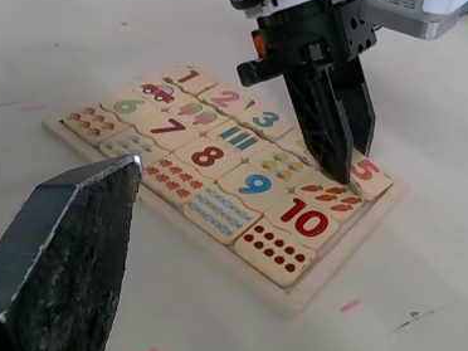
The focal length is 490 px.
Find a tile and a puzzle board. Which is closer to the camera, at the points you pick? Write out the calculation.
Tile: pixel (267, 245), depth ≈ 25.2 cm
Puzzle board: pixel (233, 186), depth ≈ 28.4 cm
Depths: 25.2 < 28.4
Closer to the camera: tile
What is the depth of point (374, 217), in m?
0.28
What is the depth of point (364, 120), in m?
0.31
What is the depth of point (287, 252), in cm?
25.0
